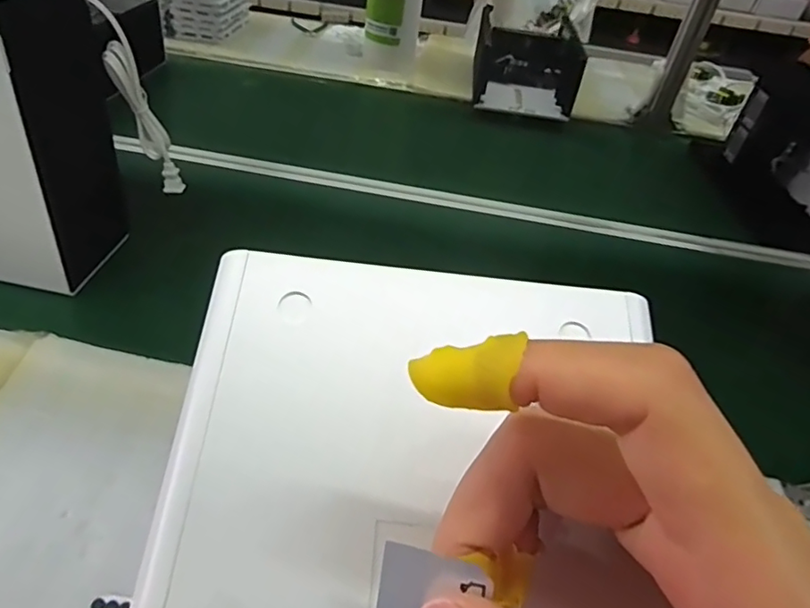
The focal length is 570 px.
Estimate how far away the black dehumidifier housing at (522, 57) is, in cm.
125.4
